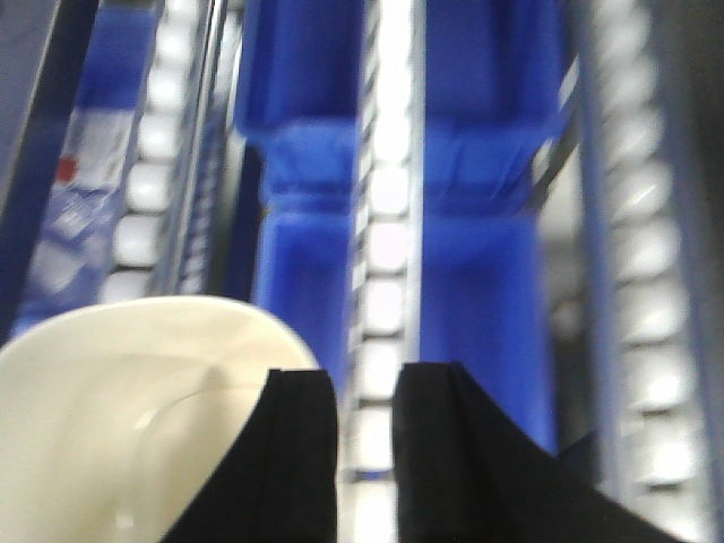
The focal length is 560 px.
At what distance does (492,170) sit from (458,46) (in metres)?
0.228

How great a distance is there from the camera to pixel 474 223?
0.711m

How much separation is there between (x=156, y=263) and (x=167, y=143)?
8.0cm

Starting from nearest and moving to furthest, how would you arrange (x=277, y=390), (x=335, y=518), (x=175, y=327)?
(x=335, y=518) < (x=277, y=390) < (x=175, y=327)

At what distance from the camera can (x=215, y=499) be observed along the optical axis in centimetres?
7.7

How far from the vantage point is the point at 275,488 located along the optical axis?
0.264 feet

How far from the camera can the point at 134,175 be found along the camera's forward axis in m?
0.349

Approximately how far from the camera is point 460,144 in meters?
0.635

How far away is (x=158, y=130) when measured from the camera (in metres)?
0.362

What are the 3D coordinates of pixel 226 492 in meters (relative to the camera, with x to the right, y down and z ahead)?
(-0.019, 0.034, 0.079)

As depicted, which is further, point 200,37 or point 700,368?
point 200,37

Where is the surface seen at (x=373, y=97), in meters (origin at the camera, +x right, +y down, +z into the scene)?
(0.008, -0.100, 0.365)

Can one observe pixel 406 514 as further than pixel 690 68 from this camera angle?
No

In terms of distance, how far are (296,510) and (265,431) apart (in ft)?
0.066

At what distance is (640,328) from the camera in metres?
0.313

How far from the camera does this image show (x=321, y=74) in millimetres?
781

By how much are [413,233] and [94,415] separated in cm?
19.2

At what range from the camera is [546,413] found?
0.627 metres

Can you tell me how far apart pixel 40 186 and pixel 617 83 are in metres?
0.373

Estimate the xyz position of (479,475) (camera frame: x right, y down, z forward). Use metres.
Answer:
(0.017, 0.033, 0.082)

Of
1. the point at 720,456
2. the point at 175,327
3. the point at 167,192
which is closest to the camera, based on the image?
the point at 175,327

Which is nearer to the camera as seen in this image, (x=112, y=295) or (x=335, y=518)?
(x=335, y=518)

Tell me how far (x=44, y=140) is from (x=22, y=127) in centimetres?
1.8
